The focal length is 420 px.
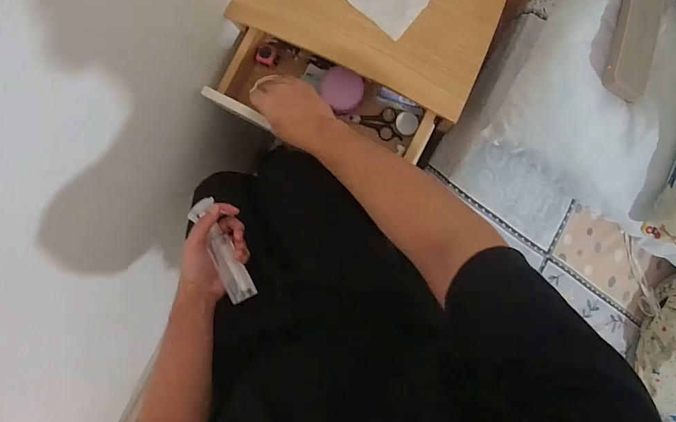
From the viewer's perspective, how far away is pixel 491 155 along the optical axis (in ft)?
1.96

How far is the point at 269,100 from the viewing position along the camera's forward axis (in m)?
0.56

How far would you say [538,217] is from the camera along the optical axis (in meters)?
0.59

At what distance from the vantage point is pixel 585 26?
46.4 centimetres

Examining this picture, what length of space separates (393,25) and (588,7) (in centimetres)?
29.9

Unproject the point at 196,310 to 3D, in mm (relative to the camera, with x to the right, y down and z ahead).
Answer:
(-182, 134, 527)

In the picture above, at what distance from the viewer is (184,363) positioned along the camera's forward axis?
0.47 meters

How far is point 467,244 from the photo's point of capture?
38.1 cm

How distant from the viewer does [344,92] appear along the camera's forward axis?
0.67 meters

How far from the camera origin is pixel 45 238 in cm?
47.6

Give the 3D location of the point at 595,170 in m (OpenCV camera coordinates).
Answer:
(0.348, -0.047, 0.485)

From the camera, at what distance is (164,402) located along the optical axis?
41.9 centimetres

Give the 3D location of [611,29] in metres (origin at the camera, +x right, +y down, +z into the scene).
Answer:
(0.389, -0.228, 0.446)
